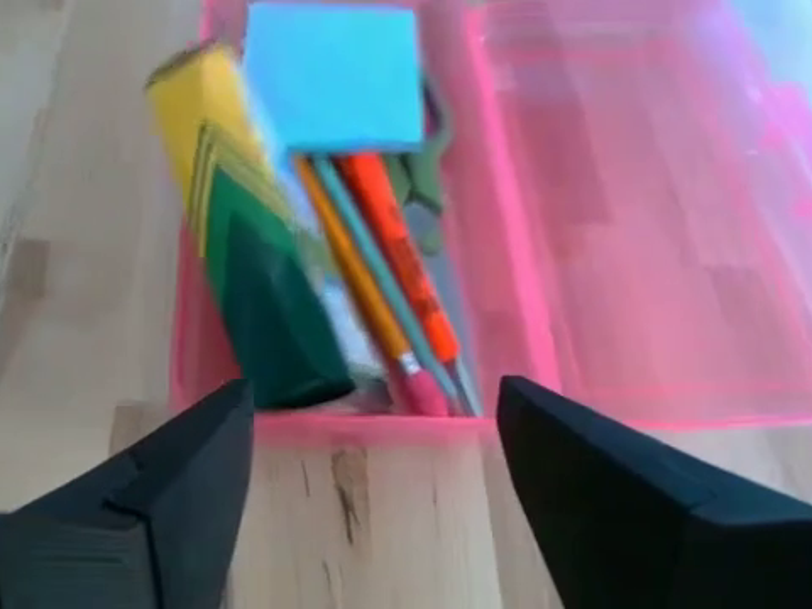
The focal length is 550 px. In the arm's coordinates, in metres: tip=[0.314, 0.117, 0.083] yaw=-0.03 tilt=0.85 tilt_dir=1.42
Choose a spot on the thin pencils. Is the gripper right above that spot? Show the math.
Thin pencils: at (362, 278)
Where the gripper would land: (322, 481)
Error right in the picture ≈ 0.014 m
Error up in the picture ≈ 0.076 m
Picture right, in the arm's axes = (cos(yaw), sin(yaw)) = (cos(-0.03), sin(-0.03)) = (1.000, -0.030)
Picture up, in the arm's axes = (-sin(yaw), cos(yaw)) = (0.030, 1.000)
Move = error right × picture right + error up × picture up = 0.014 × (1.000, -0.030) + 0.076 × (0.030, 1.000) = (0.016, 0.076) m
New position = tip + move = (0.314, 0.117) + (0.016, 0.076) = (0.330, 0.193) m
Distance to move = √(0.016² + 0.076²) = 0.078 m
Lined up (within 0.02 m)? 0.078 ≥ 0.02, so no
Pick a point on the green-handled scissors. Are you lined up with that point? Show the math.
Green-handled scissors: at (423, 178)
Where the gripper would land: (322, 481)
Error right in the picture ≈ 0.042 m
Error up in the picture ≈ 0.129 m
Picture right, in the arm's axes = (cos(yaw), sin(yaw)) = (cos(-0.03), sin(-0.03)) = (1.000, -0.030)
Picture up, in the arm's axes = (-sin(yaw), cos(yaw)) = (0.030, 1.000)
Move = error right × picture right + error up × picture up = 0.042 × (1.000, -0.030) + 0.129 × (0.030, 1.000) = (0.046, 0.128) m
New position = tip + move = (0.314, 0.117) + (0.046, 0.128) = (0.360, 0.245) m
Distance to move = √(0.046² + 0.128²) = 0.136 m
Lined up (within 0.02 m)? 0.136 ≥ 0.02, so no
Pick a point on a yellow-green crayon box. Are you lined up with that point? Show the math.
Yellow-green crayon box: at (246, 237)
Where the gripper would land: (322, 481)
Error right in the picture ≈ -0.030 m
Error up in the picture ≈ 0.045 m
Picture right, in the arm's axes = (cos(yaw), sin(yaw)) = (cos(-0.03), sin(-0.03)) = (1.000, -0.030)
Picture up, in the arm's axes = (-sin(yaw), cos(yaw)) = (0.030, 1.000)
Move = error right × picture right + error up × picture up = -0.030 × (1.000, -0.030) + 0.045 × (0.030, 1.000) = (-0.029, 0.046) m
New position = tip + move = (0.314, 0.117) + (-0.029, 0.046) = (0.285, 0.163) m
Distance to move = √((-0.029)² + 0.046²) = 0.054 m
Lined up (within 0.02 m)? 0.054 ≥ 0.02, so no
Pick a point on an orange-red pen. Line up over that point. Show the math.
Orange-red pen: at (406, 254)
Where the gripper would land: (322, 481)
Error right in the picture ≈ 0.032 m
Error up in the picture ≈ 0.089 m
Picture right, in the arm's axes = (cos(yaw), sin(yaw)) = (cos(-0.03), sin(-0.03)) = (1.000, -0.030)
Picture up, in the arm's axes = (-sin(yaw), cos(yaw)) = (0.030, 1.000)
Move = error right × picture right + error up × picture up = 0.032 × (1.000, -0.030) + 0.089 × (0.030, 1.000) = (0.035, 0.088) m
New position = tip + move = (0.314, 0.117) + (0.035, 0.088) = (0.349, 0.205) m
Distance to move = √(0.035² + 0.088²) = 0.095 m
Lined up before moving (within 0.02 m)? 0.095 ≥ 0.02, so no
